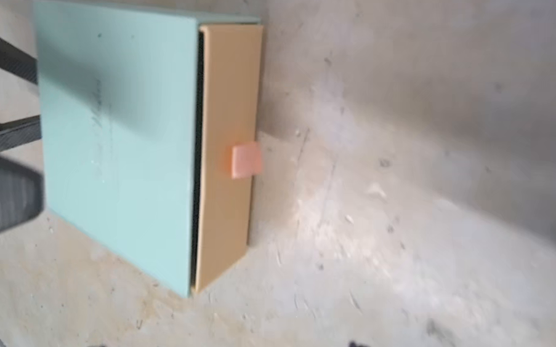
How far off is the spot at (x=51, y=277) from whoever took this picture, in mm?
The depth of the spot at (x=51, y=277) is 290 mm.
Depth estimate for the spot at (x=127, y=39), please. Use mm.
From the viewpoint of this photo, the spot at (x=127, y=39) is 131 mm away.
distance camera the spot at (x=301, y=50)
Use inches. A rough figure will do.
From the viewpoint of this photo, the spot at (x=301, y=50) is 6 in away.
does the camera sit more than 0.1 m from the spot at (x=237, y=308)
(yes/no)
Yes.
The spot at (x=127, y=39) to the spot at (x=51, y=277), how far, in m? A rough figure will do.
The spot at (x=51, y=277) lies at a distance from the spot at (x=127, y=39) of about 0.22 m.
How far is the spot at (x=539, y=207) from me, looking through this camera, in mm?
The estimated depth of the spot at (x=539, y=207) from the camera is 120 mm.
